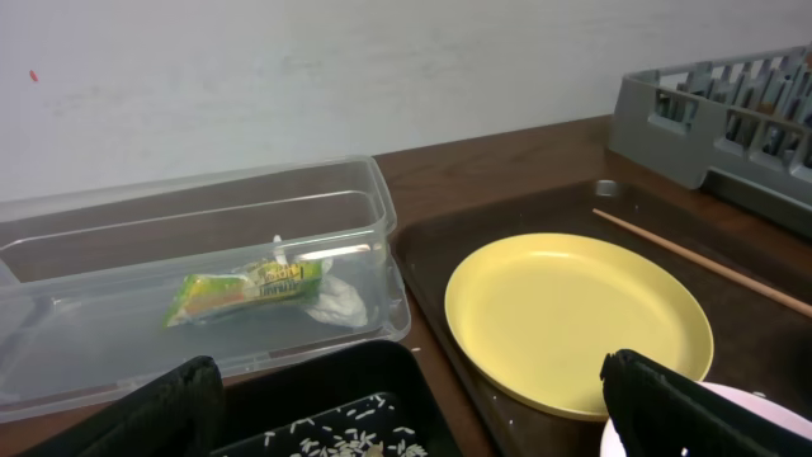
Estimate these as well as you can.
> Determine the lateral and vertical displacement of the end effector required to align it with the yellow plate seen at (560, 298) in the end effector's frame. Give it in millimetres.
Go 124 mm right and 128 mm down.
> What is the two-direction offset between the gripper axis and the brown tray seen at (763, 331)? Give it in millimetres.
Go 260 mm right and 127 mm down.
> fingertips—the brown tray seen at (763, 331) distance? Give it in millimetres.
Approximately 334 mm.
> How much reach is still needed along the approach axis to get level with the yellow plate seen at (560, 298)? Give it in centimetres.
The yellow plate seen at (560, 298): 20.8 cm.
